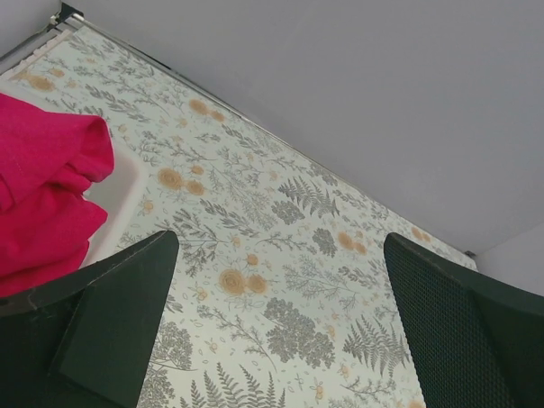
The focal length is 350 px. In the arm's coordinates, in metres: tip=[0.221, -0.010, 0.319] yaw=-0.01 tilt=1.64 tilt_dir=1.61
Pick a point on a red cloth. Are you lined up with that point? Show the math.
Red cloth: pixel (55, 154)
Spot straight below the gripper: (92, 402)
Gap right in the image ≈ -0.117 m
Gap up in the image ≈ 0.142 m
Image right, in the arm's axes = (cos(yaw), sin(yaw)) = (cos(-0.01), sin(-0.01)) = (1.000, -0.010)
Image up, in the arm's axes = (-sin(yaw), cos(yaw)) = (0.010, 1.000)
Move = gap right × image right + gap up × image up = -0.117 × (1.000, -0.010) + 0.142 × (0.010, 1.000) = (-0.116, 0.143) m
Target = tip + move = (0.221, -0.010) + (-0.116, 0.143) = (0.105, 0.133) m
Distance to move = √((-0.116)² + 0.143²) = 0.184 m
Lined up (within 0.02 m)? 0.184 ≥ 0.02, so no
